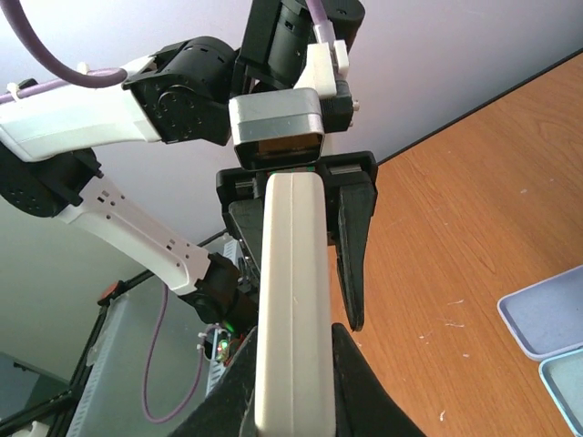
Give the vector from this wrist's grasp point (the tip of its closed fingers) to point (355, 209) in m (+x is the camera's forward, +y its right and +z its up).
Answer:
(0.109, 0.035, 0.037)

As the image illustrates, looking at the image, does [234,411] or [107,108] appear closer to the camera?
[234,411]

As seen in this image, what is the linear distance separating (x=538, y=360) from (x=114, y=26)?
0.751 m

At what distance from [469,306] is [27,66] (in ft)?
2.620

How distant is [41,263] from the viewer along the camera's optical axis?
1023 mm

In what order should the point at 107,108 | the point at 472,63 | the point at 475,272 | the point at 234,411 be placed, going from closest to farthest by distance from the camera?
the point at 234,411
the point at 107,108
the point at 475,272
the point at 472,63

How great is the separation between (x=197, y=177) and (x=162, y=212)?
0.455ft

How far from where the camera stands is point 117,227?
44.1cm

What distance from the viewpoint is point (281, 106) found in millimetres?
158

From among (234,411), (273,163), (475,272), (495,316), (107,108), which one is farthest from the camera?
(475,272)

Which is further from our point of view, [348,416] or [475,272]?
[475,272]

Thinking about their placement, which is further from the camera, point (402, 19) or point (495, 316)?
point (402, 19)

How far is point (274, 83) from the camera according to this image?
0.830ft

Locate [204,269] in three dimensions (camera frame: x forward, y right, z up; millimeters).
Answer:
(520, -126, -78)

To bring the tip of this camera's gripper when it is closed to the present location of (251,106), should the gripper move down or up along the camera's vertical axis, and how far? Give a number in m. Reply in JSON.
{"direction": "up", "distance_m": 0.081}

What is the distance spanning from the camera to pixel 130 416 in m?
0.640

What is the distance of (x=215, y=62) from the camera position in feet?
0.898

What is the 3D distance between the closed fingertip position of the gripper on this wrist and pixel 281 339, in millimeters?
32

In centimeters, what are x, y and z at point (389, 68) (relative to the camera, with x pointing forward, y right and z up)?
(67.1, 18.6, 28.0)

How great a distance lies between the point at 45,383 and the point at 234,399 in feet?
11.104

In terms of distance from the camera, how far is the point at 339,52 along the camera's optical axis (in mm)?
176

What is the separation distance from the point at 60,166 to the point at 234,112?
1.091 ft

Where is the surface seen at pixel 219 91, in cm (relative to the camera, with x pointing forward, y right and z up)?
(26.8, -5.4, 9.4)

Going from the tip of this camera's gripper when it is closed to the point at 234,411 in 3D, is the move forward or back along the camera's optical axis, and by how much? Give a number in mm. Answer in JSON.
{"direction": "back", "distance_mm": 34}

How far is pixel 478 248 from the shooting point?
1.522ft

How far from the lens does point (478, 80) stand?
69.3 centimetres
